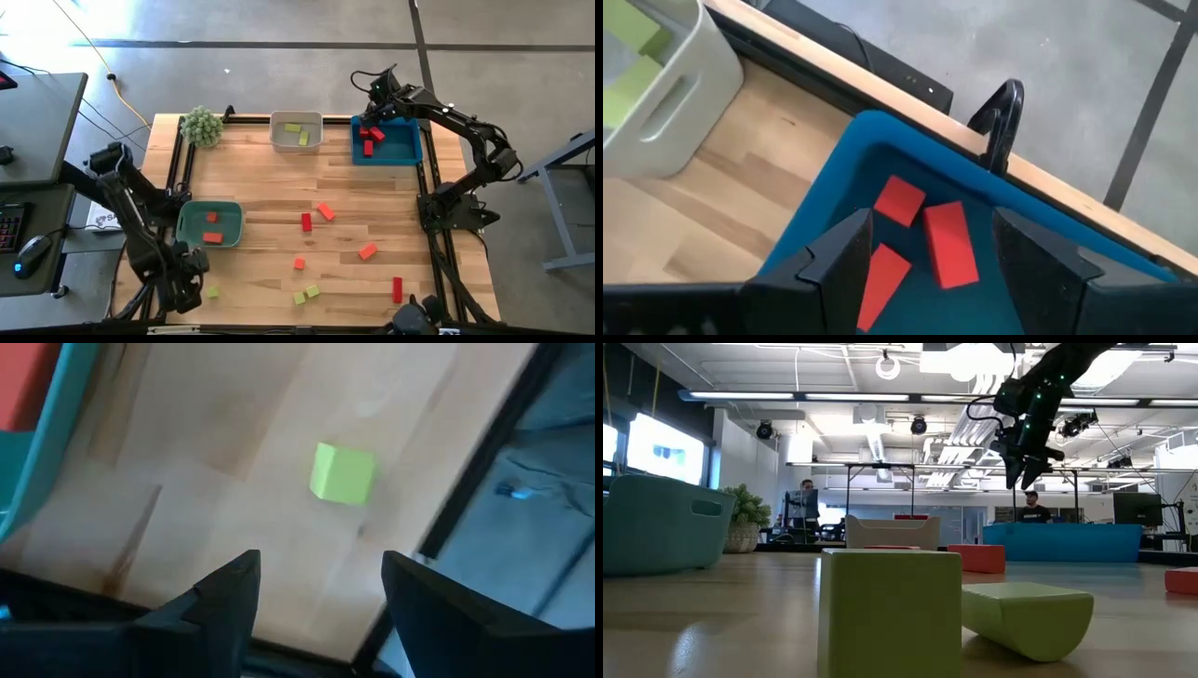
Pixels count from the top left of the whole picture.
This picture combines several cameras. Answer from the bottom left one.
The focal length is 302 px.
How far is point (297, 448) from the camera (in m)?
0.193
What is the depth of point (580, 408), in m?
0.224
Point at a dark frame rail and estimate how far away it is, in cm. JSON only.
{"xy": [483, 445], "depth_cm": 21.9}
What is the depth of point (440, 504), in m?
0.226
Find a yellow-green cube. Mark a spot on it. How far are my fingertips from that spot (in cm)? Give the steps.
Where the fingertips would meet: at (327, 566), depth ≈ 11.0 cm
Yellow-green cube: at (343, 475), depth ≈ 17.1 cm
Forward = object depth - fingertip depth = 17.1 - 11.0 = 6.1 cm
Right of the fingertips ≈ 1.5 cm
Down from the fingertips ≈ -4.0 cm
Distance = sqrt(forward^2 + right^2 + down^2) = sqrt(6.1^2 + 1.5^2 + (-4.0)^2) = 7.4 cm
